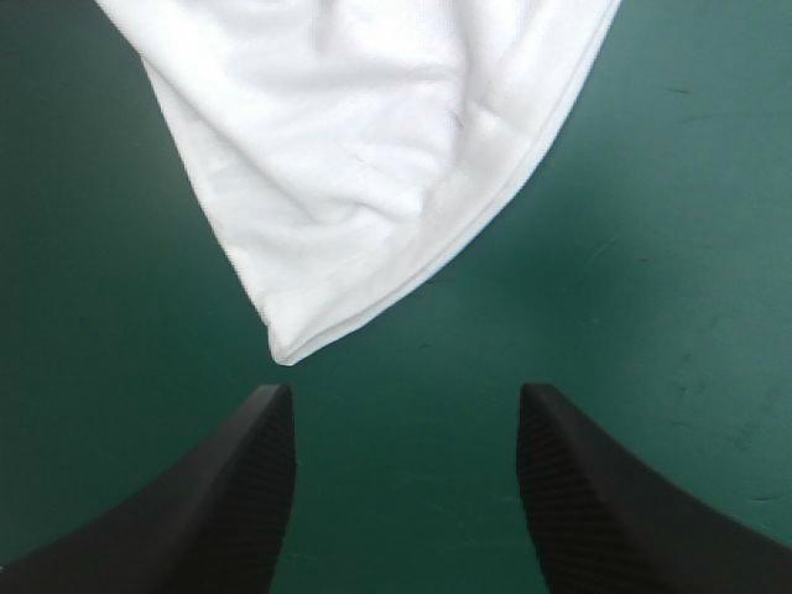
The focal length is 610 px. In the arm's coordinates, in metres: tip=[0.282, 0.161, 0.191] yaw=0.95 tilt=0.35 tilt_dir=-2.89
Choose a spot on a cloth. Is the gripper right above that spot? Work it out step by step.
Cloth: at (353, 135)
Where the gripper would land: (479, 315)
Gap right in the picture ≈ -0.050 m
Gap up in the picture ≈ 0.066 m
Picture right, in the arm's axes = (cos(yaw), sin(yaw)) = (cos(0.95), sin(0.95)) = (0.582, 0.813)
Picture up, in the arm's axes = (-sin(yaw), cos(yaw)) = (-0.813, 0.582)
Move = gap right × picture right + gap up × picture up = -0.050 × (0.582, 0.813) + 0.066 × (-0.813, 0.582) = (-0.083, -0.002) m
New position = tip + move = (0.282, 0.161) + (-0.083, -0.002) = (0.199, 0.159) m
Length of the move = √((-0.083)² + (-0.002)²) = 0.083 m
Lined up (within 0.02 m)? 0.083 ≥ 0.02, so no
